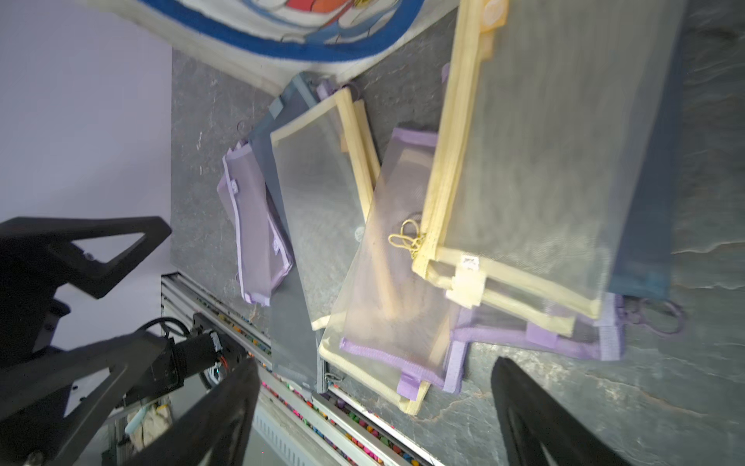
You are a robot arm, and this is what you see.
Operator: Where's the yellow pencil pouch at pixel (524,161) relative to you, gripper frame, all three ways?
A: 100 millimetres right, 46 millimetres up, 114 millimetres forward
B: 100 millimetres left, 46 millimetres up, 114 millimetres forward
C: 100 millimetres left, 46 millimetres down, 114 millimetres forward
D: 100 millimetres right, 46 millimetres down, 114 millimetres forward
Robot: A
